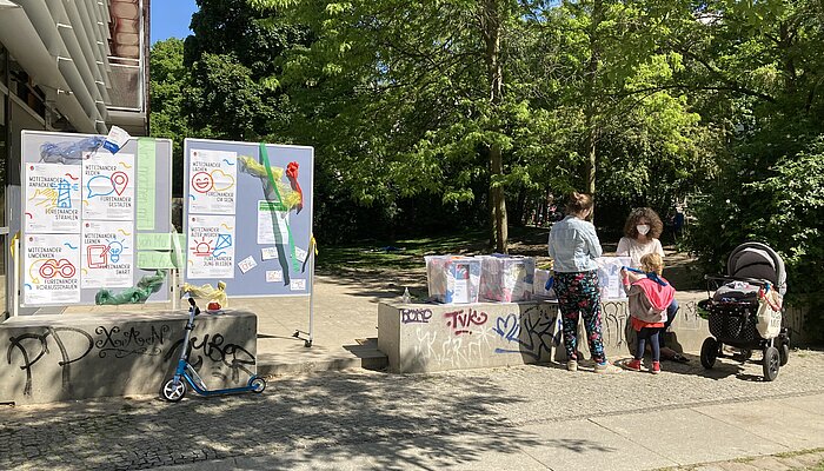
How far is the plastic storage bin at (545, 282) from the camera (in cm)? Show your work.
Edge pixels: (543, 269), (543, 299)
Actual size ≈ 35.0 cm
Size in pixels = 299 − 269 = 30 px
Focal length ≈ 670 px
Distance from the camera = focal length × actual size ÷ size in pixels = 670 × 35.0 ÷ 30 = 781.7 cm
